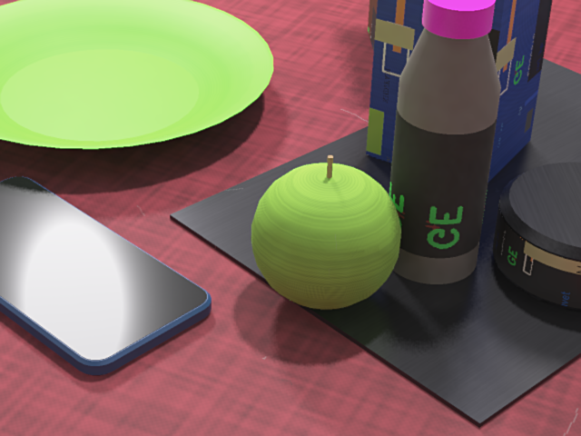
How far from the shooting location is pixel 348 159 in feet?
2.235

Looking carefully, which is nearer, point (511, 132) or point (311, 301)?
point (311, 301)

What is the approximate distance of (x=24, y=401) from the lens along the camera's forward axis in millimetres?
514

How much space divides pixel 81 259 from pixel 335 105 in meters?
0.215

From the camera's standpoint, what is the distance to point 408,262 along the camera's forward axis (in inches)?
23.03

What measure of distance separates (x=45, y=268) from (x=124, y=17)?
0.266 m

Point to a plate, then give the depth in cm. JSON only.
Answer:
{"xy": [123, 71], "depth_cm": 75.8}

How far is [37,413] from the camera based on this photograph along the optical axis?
1.666 feet

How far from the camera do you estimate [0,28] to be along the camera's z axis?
770mm

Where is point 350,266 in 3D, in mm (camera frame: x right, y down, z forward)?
(26, 21, 533)

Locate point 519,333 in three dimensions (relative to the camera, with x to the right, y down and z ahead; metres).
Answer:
(0.103, 0.052, 0.558)

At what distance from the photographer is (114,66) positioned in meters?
0.762

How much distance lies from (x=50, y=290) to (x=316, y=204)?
5.09 inches

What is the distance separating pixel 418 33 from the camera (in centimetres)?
63.0

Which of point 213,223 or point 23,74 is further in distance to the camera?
point 23,74

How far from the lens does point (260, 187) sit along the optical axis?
0.654 metres

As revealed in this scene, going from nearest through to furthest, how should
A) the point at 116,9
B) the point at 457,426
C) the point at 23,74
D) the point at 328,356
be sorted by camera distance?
the point at 457,426 → the point at 328,356 → the point at 23,74 → the point at 116,9

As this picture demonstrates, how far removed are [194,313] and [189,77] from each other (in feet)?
0.775
